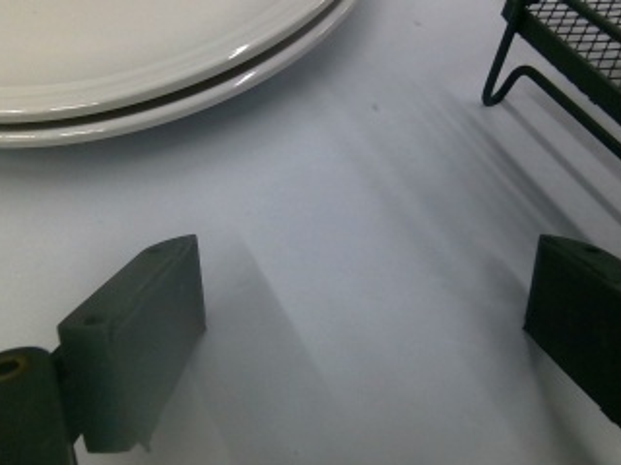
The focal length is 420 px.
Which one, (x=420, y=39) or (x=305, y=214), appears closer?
(x=305, y=214)

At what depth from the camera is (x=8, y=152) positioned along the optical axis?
0.441 ft

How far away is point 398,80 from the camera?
0.456 ft

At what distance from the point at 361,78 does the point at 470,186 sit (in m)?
0.053

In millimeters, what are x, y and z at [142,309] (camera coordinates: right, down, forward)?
(-25, 11, 64)

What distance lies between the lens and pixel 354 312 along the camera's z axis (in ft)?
0.338

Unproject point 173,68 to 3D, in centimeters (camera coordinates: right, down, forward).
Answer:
(-3.5, -4.2, 10.9)

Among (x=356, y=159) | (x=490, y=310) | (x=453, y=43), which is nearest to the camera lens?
(x=490, y=310)

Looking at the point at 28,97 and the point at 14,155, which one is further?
the point at 14,155

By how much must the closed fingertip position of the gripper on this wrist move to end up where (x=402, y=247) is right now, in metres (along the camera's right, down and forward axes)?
(0.011, -0.002, -0.001)

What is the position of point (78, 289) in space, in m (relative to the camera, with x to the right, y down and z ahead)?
(-0.060, 0.015, 0.111)

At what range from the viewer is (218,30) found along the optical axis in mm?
145

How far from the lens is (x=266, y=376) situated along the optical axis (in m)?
0.097

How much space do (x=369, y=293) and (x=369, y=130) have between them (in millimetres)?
53

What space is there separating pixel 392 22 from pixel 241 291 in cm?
11.4

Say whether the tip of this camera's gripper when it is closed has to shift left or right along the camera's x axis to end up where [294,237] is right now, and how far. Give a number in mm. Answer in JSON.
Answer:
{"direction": "left", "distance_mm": 18}

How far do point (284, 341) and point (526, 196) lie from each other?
0.077 m

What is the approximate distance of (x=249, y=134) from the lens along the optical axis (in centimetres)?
13.2

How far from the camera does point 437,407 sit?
0.092 meters

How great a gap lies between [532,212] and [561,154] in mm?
24

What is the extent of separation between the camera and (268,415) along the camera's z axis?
0.093 m

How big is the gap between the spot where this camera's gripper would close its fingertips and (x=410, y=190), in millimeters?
24

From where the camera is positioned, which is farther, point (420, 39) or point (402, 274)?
point (420, 39)

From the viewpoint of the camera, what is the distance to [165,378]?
0.238 feet

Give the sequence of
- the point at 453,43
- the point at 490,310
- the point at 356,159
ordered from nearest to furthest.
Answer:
the point at 490,310 → the point at 356,159 → the point at 453,43

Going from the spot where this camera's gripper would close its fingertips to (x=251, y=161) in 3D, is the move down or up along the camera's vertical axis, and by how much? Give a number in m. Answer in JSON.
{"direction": "up", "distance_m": 0.027}

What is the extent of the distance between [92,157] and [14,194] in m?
0.024
